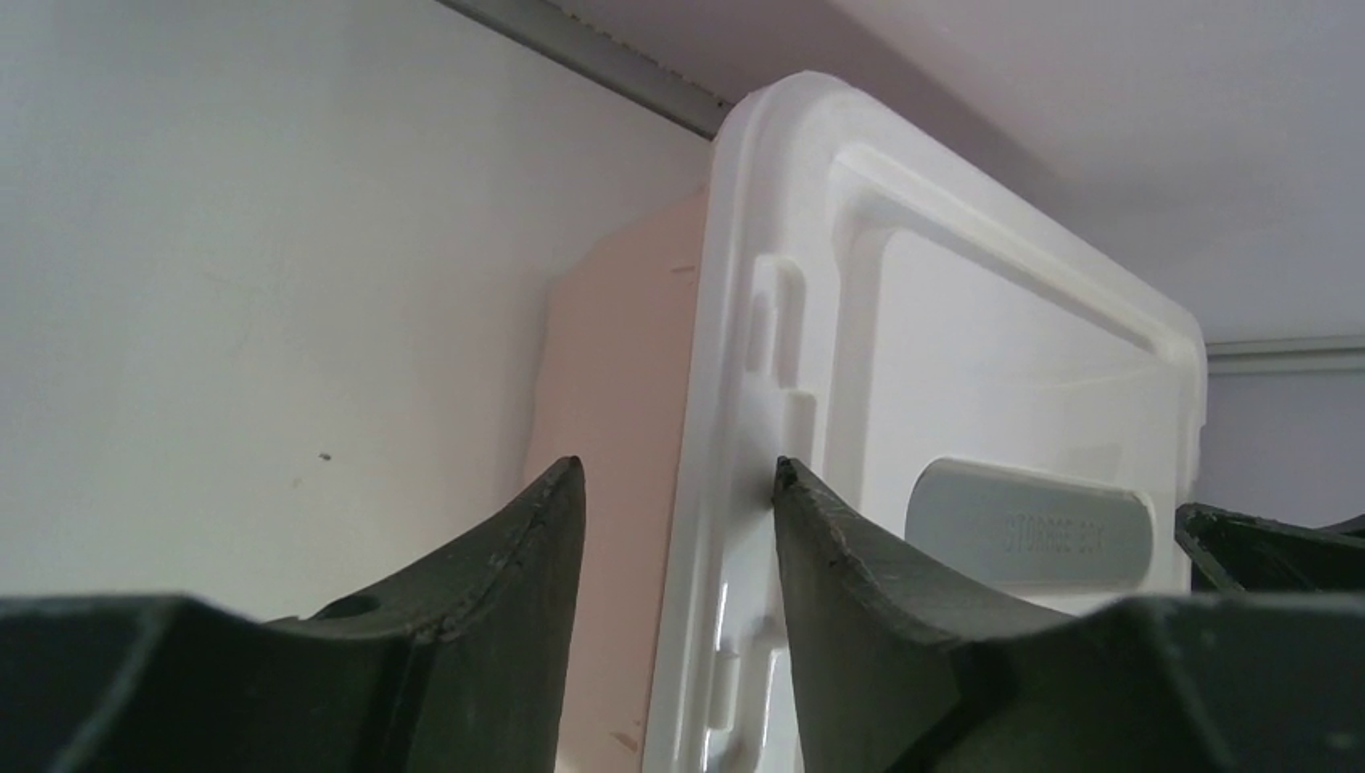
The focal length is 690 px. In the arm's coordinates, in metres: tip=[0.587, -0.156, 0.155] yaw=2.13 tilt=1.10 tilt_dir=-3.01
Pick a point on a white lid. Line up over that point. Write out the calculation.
White lid: at (926, 334)
Spot straight below the gripper: (678, 471)
Error right in the image: about 0.064 m
Error up in the image: about 0.033 m
Image right, in the arm's axes = (cos(yaw), sin(yaw)) = (cos(2.13), sin(2.13)) = (-0.531, 0.848)
Image up, in the arm's axes = (-sin(yaw), cos(yaw)) = (-0.848, -0.531)
Move = error right * image right + error up * image up = 0.064 * (-0.531, 0.848) + 0.033 * (-0.848, -0.531) = (-0.062, 0.037) m
Goal = tip + move = (0.587, -0.156) + (-0.062, 0.037) = (0.525, -0.119) m
Distance to move = sqrt((-0.062)^2 + 0.037^2) = 0.072 m
Lined up already (within 0.02 m)? 0.072 >= 0.02, so no
